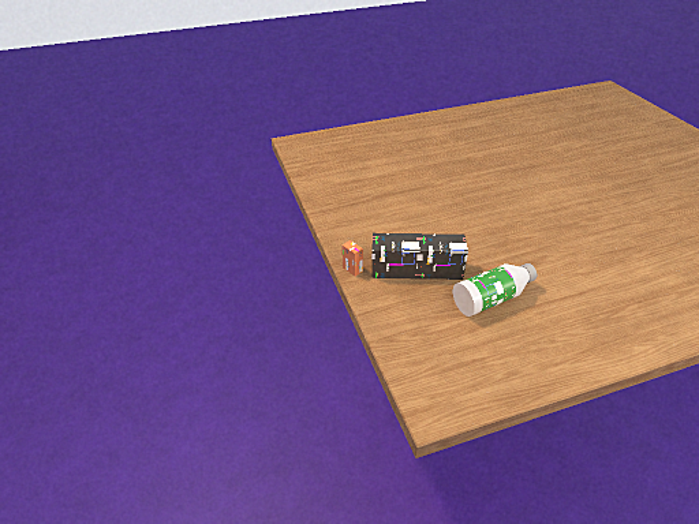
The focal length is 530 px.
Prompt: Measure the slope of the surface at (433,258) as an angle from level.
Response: around 89 deg

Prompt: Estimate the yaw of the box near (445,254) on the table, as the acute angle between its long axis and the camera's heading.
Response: around 87 deg

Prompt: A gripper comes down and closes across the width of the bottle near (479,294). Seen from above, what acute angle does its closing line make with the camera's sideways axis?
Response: around 63 deg

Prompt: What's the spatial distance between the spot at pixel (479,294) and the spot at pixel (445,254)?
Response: around 9 cm

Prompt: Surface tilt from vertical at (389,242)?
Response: around 90 deg

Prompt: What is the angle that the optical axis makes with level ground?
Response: around 41 deg

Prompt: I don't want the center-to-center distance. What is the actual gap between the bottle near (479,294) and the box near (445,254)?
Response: around 3 cm

